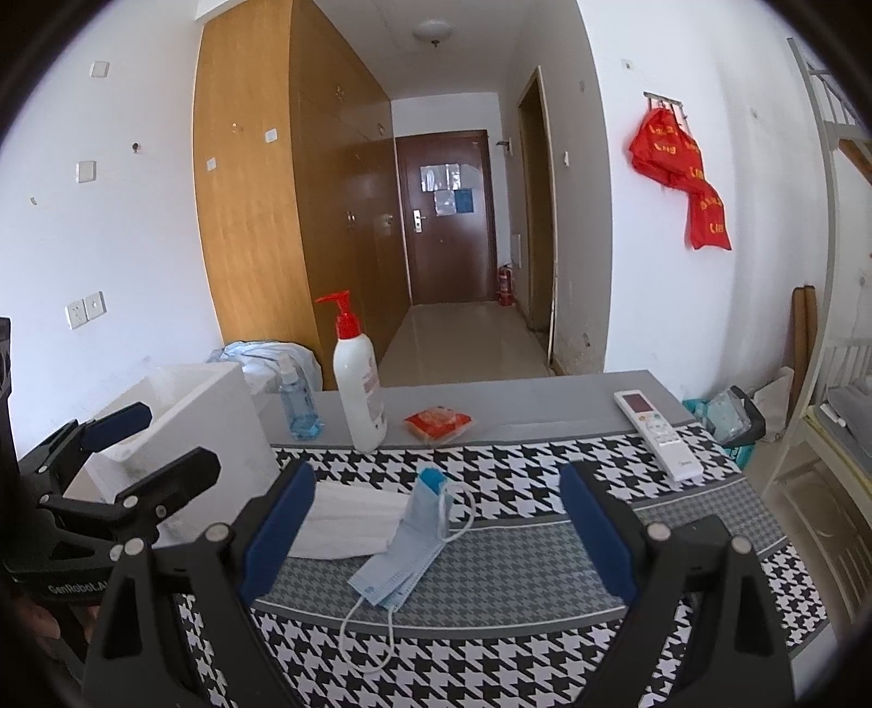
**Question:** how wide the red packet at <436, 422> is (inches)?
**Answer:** About 3 in, judging by the image.

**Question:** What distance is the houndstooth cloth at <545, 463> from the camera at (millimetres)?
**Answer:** Approximately 364 mm.

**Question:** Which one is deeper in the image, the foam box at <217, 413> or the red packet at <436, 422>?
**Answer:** The red packet is the farther one.

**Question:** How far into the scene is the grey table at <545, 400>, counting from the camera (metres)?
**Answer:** Its depth is about 0.48 m.

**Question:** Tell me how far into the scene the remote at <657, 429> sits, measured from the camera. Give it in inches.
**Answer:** About 14 in from the camera.

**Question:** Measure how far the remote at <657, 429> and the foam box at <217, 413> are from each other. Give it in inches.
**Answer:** Somewhere around 20 in.

